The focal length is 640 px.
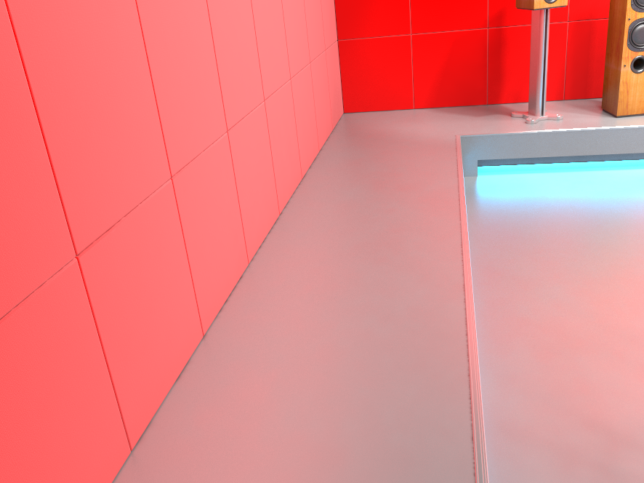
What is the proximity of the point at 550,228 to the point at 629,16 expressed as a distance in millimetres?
1429

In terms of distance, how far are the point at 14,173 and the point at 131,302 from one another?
478 millimetres

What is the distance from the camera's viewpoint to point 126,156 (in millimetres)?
1499

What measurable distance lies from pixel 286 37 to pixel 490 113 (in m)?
1.74

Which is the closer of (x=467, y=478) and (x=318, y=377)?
(x=467, y=478)

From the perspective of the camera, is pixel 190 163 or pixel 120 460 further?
pixel 190 163

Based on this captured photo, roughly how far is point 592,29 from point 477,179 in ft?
4.36

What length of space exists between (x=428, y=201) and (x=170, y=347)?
58.2 inches

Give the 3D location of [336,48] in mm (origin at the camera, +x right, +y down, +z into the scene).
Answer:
(96, -1300, 4376)

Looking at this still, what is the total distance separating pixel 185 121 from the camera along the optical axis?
184 centimetres

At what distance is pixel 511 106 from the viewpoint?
4.33m

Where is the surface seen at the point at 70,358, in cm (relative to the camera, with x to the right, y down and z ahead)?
(-49, 23, 126)

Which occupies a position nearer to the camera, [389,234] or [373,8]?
[389,234]

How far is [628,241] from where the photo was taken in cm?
283

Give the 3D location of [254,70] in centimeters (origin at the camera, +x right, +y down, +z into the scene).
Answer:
(-26, -66, 251)

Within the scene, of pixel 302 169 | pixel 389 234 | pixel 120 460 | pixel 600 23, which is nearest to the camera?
pixel 120 460

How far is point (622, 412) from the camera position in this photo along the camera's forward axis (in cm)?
182

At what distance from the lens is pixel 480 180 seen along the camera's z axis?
12.4ft

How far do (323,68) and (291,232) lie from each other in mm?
1636

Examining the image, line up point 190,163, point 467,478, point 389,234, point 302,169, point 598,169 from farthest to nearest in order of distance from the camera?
point 598,169, point 302,169, point 389,234, point 190,163, point 467,478

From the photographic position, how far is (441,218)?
2.62 meters

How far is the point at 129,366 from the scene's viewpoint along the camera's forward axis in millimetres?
1484

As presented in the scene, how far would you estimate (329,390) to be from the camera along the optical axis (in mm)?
1633
